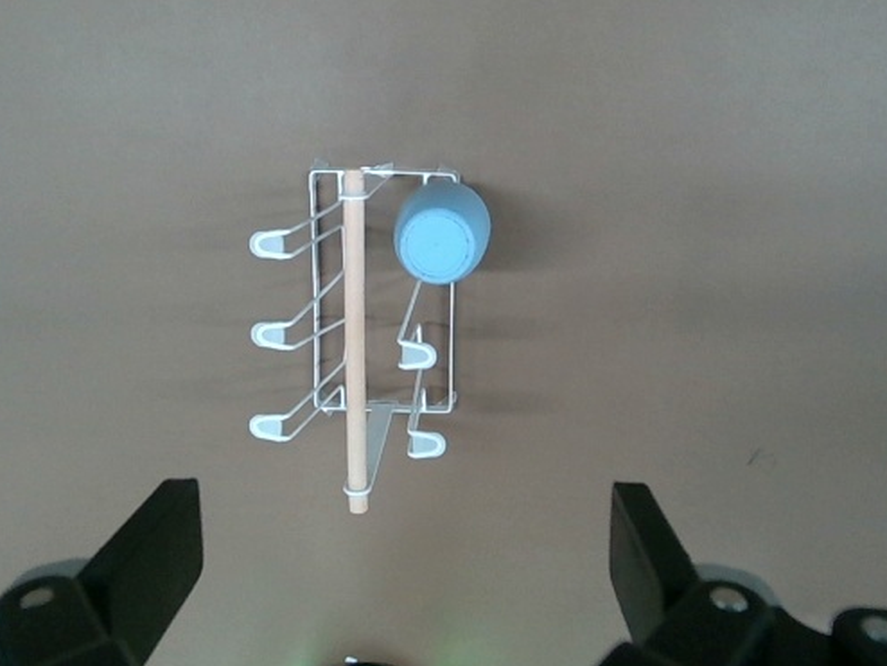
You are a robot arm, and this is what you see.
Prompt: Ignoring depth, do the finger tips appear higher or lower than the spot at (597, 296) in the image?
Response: Lower

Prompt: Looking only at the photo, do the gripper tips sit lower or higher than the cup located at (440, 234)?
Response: Lower

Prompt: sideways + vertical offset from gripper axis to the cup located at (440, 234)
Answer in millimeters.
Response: Right: 4mm and up: 52mm

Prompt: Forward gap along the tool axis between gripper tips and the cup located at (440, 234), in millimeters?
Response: 321mm

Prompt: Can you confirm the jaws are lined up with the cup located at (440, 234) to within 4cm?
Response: No

